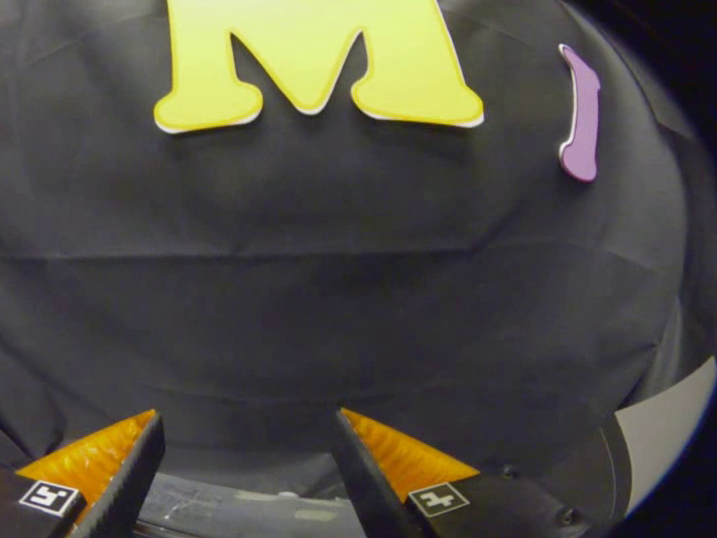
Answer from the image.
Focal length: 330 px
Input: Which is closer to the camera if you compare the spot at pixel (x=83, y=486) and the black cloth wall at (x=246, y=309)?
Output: the spot at pixel (x=83, y=486)
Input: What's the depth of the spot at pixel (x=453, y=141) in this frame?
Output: 32.0 centimeters
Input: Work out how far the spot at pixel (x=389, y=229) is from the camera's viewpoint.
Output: 33.7 centimeters
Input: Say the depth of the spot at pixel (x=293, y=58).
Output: 24.5 centimeters
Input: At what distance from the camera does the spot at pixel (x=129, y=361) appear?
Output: 32.1 centimeters
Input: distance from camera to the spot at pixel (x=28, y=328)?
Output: 27.4 centimeters
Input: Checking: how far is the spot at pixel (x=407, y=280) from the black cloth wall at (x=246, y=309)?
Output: 18.3 centimeters
